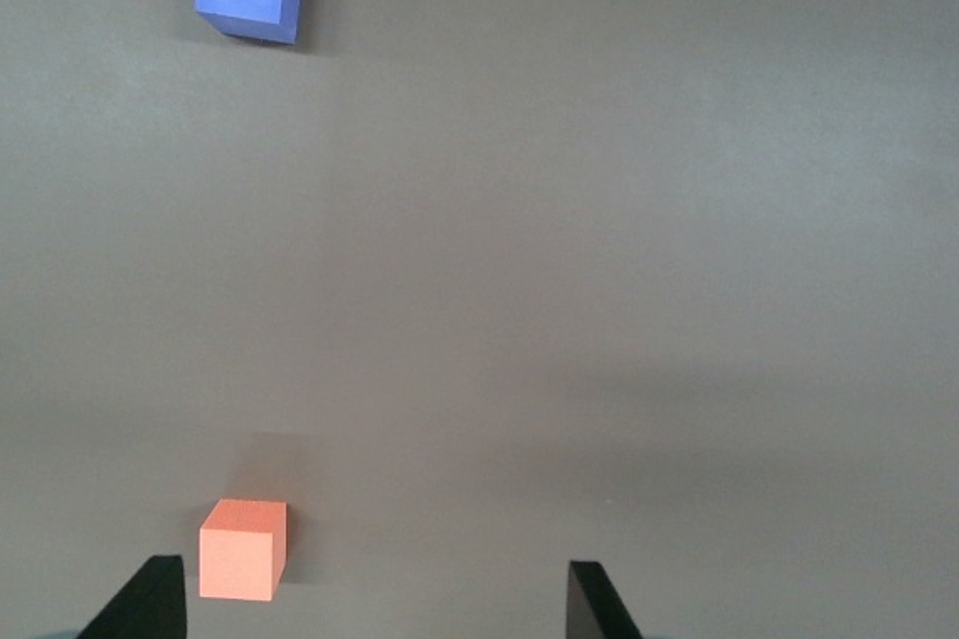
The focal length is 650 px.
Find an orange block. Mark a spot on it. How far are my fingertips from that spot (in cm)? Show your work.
Where the fingertips would meet: pixel (382, 572), depth ≈ 16.4 cm
Orange block: pixel (243, 533), depth ≈ 53.7 cm
Forward = object depth - fingertip depth = 53.7 - 16.4 = 37.3 cm
Right of the fingertips ≈ -14.0 cm
Down from the fingertips ≈ 10.4 cm
Distance = √(forward² + right² + down²) = √(37.3² + (-14.0)² + 10.4²) = 41.2 cm
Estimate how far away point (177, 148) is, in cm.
52.5
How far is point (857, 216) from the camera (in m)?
0.54
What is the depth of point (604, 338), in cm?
56.2
